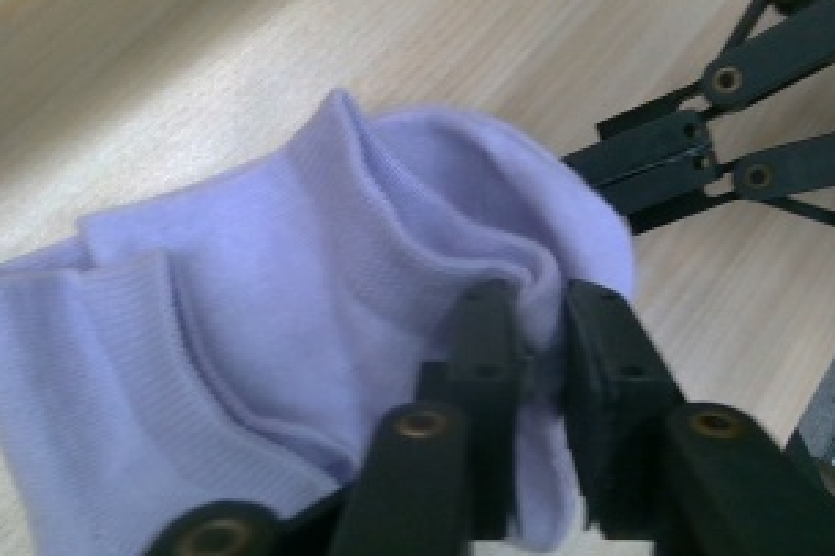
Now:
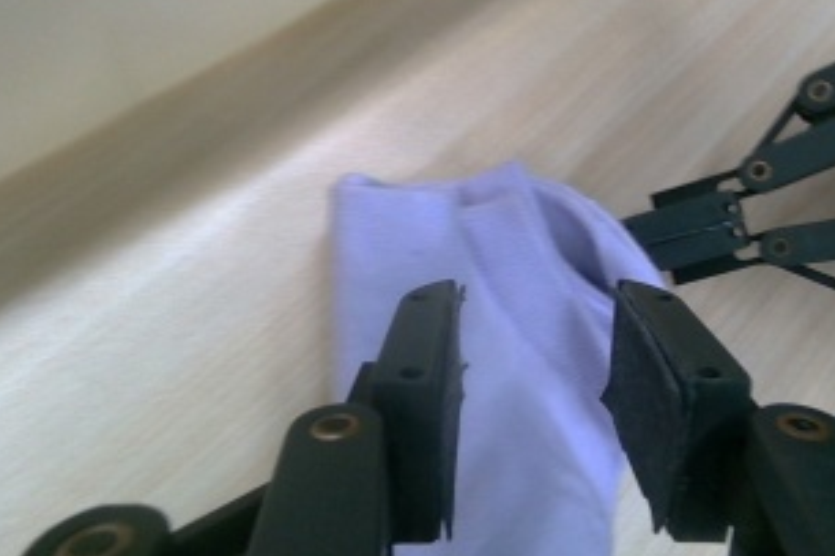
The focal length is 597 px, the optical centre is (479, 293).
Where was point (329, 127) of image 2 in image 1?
[171, 86]
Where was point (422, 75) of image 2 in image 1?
[290, 10]
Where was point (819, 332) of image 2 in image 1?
[804, 278]
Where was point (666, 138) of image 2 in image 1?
[608, 66]
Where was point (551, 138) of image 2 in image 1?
[465, 77]
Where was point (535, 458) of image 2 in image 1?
hidden
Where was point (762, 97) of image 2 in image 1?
[720, 8]
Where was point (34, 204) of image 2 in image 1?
out of view
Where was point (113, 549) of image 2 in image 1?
on the gripper
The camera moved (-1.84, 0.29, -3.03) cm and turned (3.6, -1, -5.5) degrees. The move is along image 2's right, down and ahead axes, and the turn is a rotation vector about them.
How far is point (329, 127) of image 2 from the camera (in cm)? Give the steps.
In image 1: (171, 86)
Lens distortion: small
Without the rotation = (171, 86) rotated by (-3.6, 1, 5.5) degrees = (209, 102)
Disparity in x = 209 - 329 = -120 px
Pixels from centre = 209 - 479 = -270 px
Depth = (focal length * move right - pixels from centre * move ahead) / disparity = (597 * (-1.84) - (-270) * (-3.03)) / (-120) = (-1098.48 - 818.1) / (-120) = -1916.58 / (-120) = 16.0 cm
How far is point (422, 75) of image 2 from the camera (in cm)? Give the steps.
In image 1: (290, 10)
Lens distortion: small
Without the rotation = (290, 10) rotated by (-3.6, 1, 5.5) degrees = (332, 40)
Disparity in x = 332 - 422 = -90 px
Pixels from centre = 332 - 479 = -147 px
Depth = (focal length * move right - pixels from centre * move ahead) / disparity = (597 * (-1.84) - (-147) * (-3.03)) / (-90) = (-1098.48 - 445.41) / (-90) = -1543.89 / (-90) = 17.2 cm
